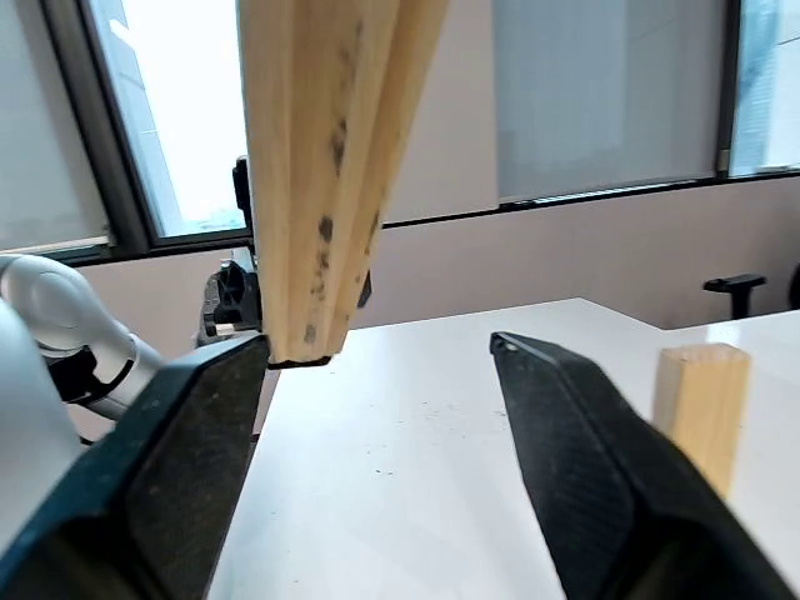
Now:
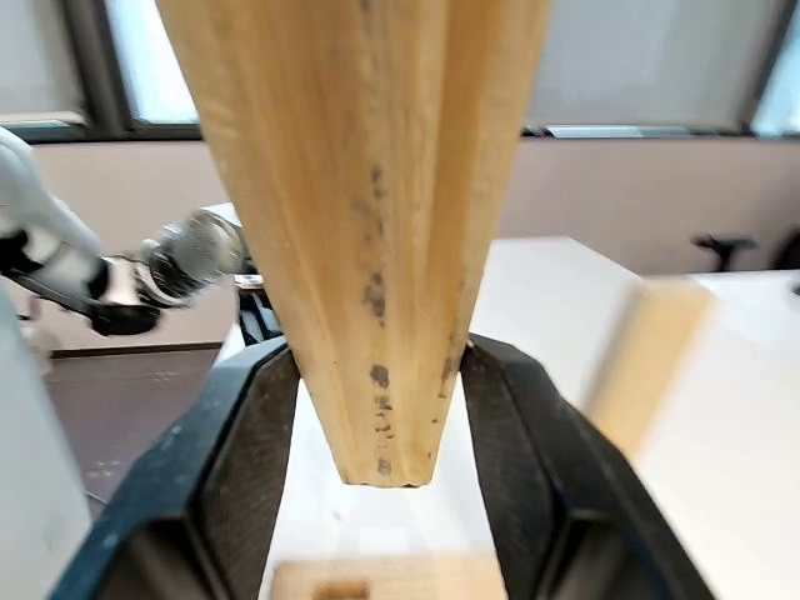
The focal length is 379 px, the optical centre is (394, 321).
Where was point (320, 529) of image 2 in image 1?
out of view
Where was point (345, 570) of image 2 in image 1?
out of view
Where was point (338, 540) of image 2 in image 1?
out of view
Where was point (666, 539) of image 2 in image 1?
on the gripper
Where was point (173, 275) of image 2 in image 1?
hidden
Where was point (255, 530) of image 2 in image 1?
on the gripper
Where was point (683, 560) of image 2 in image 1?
on the gripper
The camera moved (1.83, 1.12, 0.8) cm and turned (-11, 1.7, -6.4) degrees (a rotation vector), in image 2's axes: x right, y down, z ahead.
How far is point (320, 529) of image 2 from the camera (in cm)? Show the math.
Same point in image 1: out of view, so can't triangulate
Depth ≈ 30.4 cm
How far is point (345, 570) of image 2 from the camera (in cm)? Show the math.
Same point in image 1: out of view, so can't triangulate
Depth ≈ 26.8 cm
